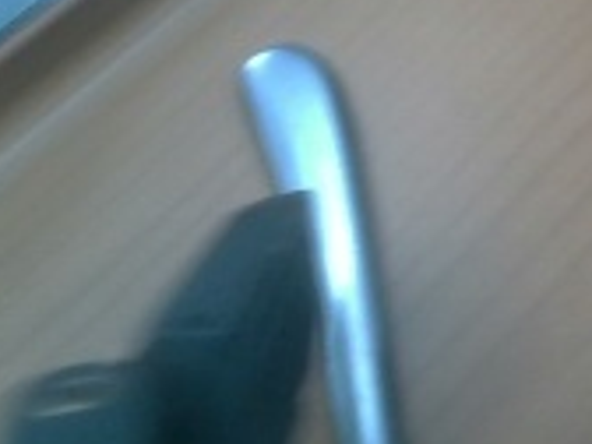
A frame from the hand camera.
camera proximity the point at (213, 283) vs the point at (523, 396):
The point at (213, 283)
Euclidean the point at (318, 26)–the point at (523, 396):
8 centimetres
viewer distance to the point at (509, 89):
15 centimetres
the point at (195, 128) depth (from camera):
15 centimetres
d(the point at (61, 93), the point at (213, 283)):
9 centimetres
the point at (318, 26) distance from viewpoint:
15 centimetres
